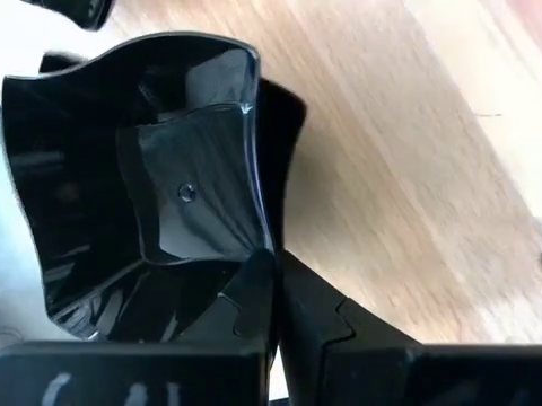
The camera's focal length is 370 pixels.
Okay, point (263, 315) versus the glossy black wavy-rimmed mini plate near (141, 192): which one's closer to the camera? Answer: That would be point (263, 315).
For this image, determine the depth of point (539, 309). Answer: The camera is 115 millimetres from point (539, 309).
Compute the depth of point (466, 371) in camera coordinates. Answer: It's 37 millimetres away.
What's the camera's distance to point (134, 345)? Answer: Depth: 35 millimetres.
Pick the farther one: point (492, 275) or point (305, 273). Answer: I think point (492, 275).
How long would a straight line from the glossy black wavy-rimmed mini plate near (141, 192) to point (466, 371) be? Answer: Close to 108 millimetres.
